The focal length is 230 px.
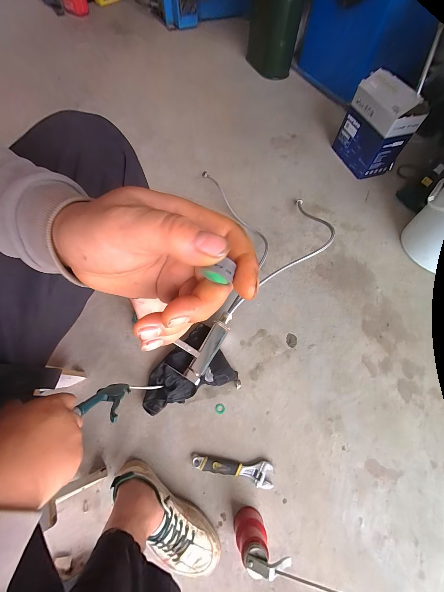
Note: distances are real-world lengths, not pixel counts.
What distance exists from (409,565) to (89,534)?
2.250 feet

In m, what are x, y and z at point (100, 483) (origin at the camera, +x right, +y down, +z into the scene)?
(-0.282, 0.436, 0.533)

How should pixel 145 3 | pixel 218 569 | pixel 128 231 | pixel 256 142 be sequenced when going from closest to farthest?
pixel 128 231 → pixel 218 569 → pixel 256 142 → pixel 145 3

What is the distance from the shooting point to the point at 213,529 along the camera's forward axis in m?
0.493

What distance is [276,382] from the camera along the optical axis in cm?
63.4

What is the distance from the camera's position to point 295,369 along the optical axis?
0.655 meters

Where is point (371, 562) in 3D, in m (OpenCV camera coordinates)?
(0.316, 0.563, 0.485)

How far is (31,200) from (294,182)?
1047mm

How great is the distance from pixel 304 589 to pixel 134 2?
10.409ft

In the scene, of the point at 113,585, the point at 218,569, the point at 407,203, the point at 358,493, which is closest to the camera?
the point at 113,585

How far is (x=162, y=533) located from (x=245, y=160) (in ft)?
4.398

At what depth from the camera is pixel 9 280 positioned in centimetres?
30.4

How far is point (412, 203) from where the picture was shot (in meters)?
0.950

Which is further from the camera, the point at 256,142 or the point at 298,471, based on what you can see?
the point at 256,142

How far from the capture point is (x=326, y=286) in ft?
2.566

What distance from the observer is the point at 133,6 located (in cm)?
168.8

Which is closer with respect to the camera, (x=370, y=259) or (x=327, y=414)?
(x=327, y=414)

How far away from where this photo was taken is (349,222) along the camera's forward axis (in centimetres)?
91.7

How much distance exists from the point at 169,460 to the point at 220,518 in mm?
164

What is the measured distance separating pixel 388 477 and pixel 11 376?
0.793 m

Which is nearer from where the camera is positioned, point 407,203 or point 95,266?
point 95,266

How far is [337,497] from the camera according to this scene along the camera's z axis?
1.718ft

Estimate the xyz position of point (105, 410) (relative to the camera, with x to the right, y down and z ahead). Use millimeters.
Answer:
(-303, 297, 596)
